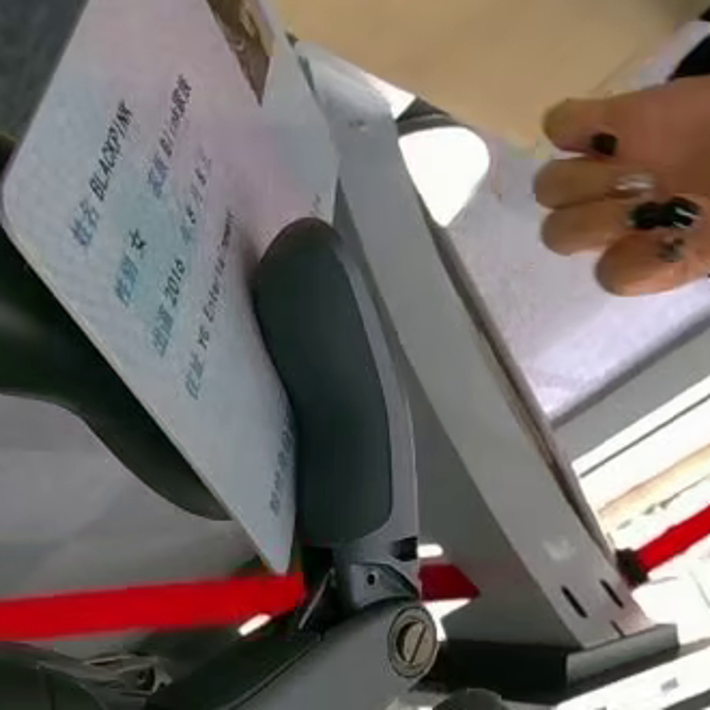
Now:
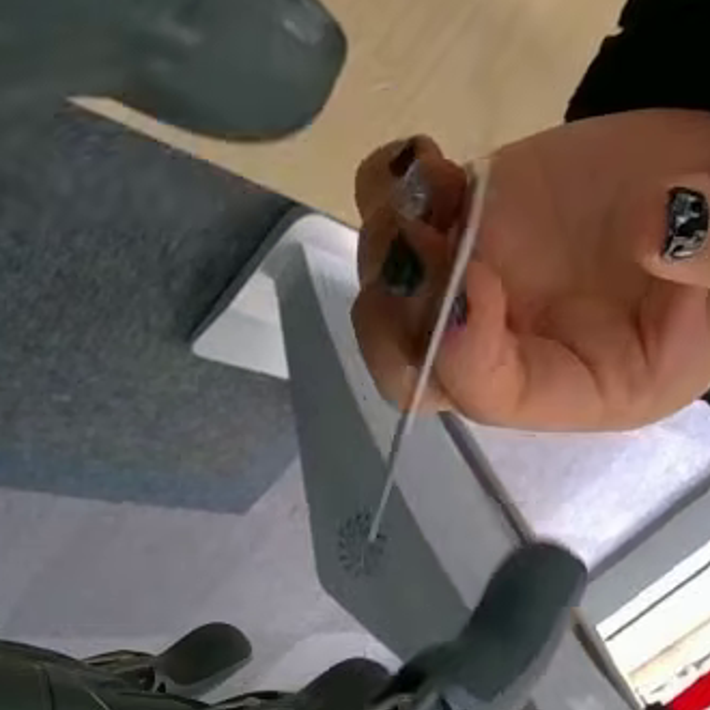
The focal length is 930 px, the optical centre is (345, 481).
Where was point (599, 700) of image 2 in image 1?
[572, 543]
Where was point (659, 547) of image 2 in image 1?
[639, 388]
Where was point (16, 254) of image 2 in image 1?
[3, 55]
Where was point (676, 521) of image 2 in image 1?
[659, 363]
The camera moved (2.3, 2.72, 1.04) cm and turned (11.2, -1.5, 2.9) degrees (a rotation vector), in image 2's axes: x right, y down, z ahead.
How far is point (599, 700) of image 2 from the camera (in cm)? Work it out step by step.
Match in image 1: (572, 543)
Lens distortion: small
With the camera's turn undone = (572, 543) rotated by (-11.2, 1.5, -2.9) degrees = (613, 719)
Disparity in y = 719 - 700 = 19 px
Pixels from centre = 719 - 481 = 238 px
Depth = (focal length * move down - pixels from centre * move ahead) / disparity = (930 * 2.72 - 238 * 1.04) / 19 = (2529.6 - 247.52) / 19 = 2282.08 / 19 = 120.1 cm
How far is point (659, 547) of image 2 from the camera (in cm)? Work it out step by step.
Match in image 1: (639, 388)
Lens distortion: small
With the camera's turn undone = (639, 388) rotated by (-11.2, 1.5, -2.9) degrees = (665, 555)
Disparity in y = 555 - 547 = 8 px, too small to triangulate
Depth: about 347.2 cm
